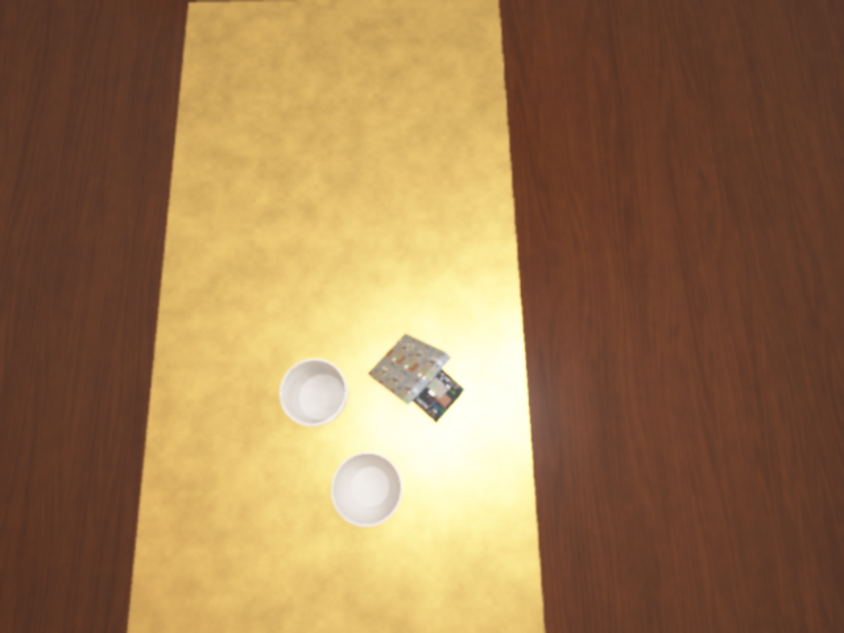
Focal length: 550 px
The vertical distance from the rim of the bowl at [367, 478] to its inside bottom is 2.6 in.
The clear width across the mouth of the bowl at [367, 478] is 4.9 in.
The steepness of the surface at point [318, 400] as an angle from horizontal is 0°.
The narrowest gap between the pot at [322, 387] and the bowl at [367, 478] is 2.9 in.
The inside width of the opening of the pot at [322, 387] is 4.7 in.
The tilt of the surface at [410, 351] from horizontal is 57°.
